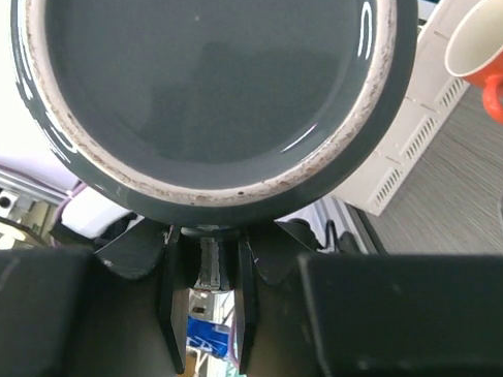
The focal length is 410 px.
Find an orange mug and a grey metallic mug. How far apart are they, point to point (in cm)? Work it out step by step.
Orange mug: at (495, 67), depth ~ 31.9 cm
Grey metallic mug: at (213, 46), depth ~ 8.4 cm
Gap in the image plane ~ 22.4 cm
Depth gap = 31.9 - 8.4 = 23.5 cm
Total distance = sqrt(gap in the image plane**2 + depth gap**2) = sqrt(22.4**2 + 23.5**2) = 32.5 cm
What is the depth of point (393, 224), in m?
0.53
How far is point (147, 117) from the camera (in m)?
0.09
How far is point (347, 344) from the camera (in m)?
0.03
